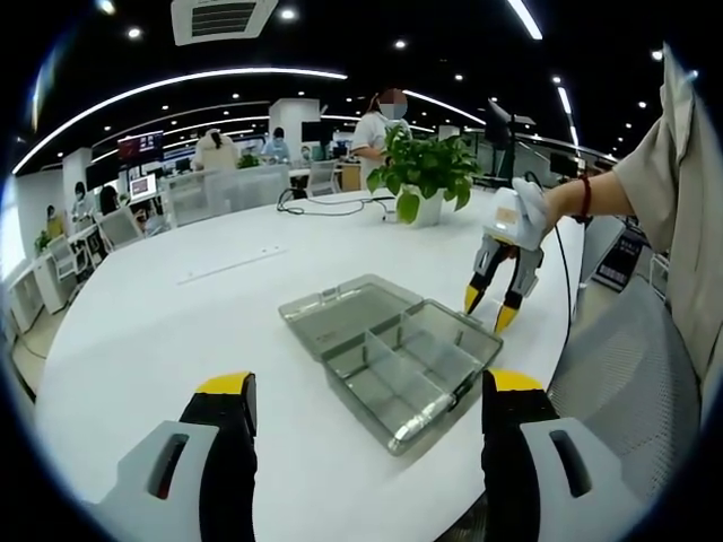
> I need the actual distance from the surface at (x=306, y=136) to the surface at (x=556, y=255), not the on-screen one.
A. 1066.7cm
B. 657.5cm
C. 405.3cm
C
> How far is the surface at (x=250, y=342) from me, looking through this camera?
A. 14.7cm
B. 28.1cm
B
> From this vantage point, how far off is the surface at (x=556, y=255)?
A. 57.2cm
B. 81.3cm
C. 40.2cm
A
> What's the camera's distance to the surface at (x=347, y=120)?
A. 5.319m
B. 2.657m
A
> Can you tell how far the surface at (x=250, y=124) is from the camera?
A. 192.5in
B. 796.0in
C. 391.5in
A
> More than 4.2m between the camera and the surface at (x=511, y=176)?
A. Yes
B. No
B
